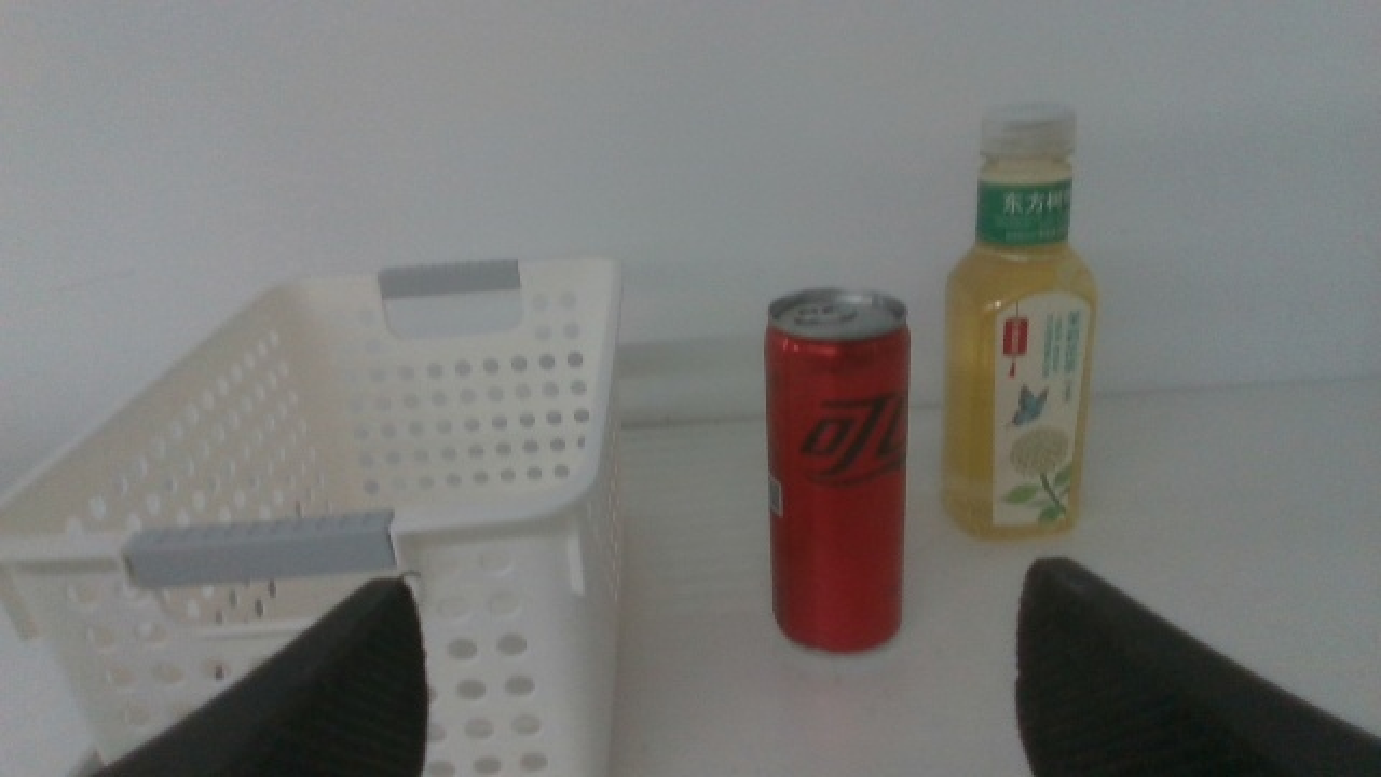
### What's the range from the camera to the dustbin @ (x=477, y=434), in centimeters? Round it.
The dustbin @ (x=477, y=434) sits about 53 cm away.

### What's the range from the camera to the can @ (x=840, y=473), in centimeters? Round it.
The can @ (x=840, y=473) sits about 38 cm away.

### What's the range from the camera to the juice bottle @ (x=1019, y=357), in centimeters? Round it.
The juice bottle @ (x=1019, y=357) sits about 46 cm away.

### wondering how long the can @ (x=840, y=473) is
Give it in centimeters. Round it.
Approximately 16 cm.

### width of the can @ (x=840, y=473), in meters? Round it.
I'd put it at 0.05 m.

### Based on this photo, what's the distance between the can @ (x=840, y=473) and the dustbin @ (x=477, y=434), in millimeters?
Looks like 231 mm.

